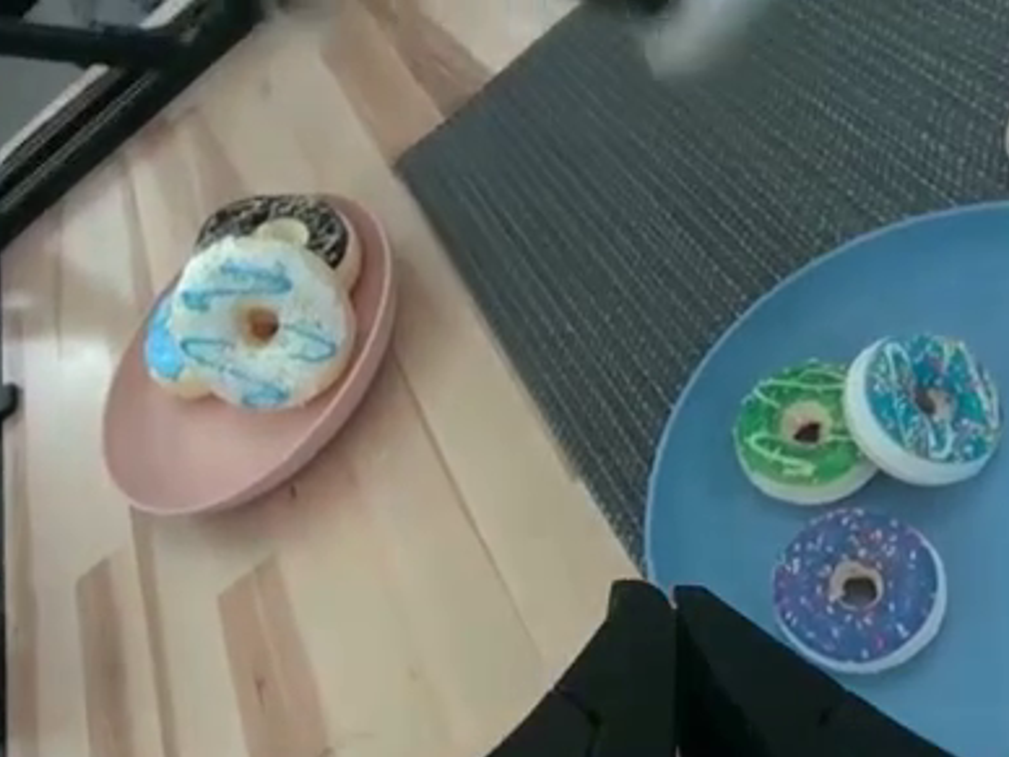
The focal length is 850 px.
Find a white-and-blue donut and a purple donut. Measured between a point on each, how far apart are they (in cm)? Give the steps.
White-and-blue donut: pixel (924, 399), depth ≈ 24.9 cm
Purple donut: pixel (859, 568), depth ≈ 24.6 cm
Difference in the image plane ≈ 5.3 cm
Depth difference = 24.9 - 24.6 = 0.3 cm
Straight-line distance = sqrt(difference in the image plane^2 + depth difference^2) = sqrt(5.3^2 + 0.3^2) = 5.3 cm
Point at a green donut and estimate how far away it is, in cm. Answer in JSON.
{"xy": [807, 466], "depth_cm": 26.2}
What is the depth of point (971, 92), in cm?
32.4
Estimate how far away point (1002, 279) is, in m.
0.271
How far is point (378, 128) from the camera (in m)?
0.511
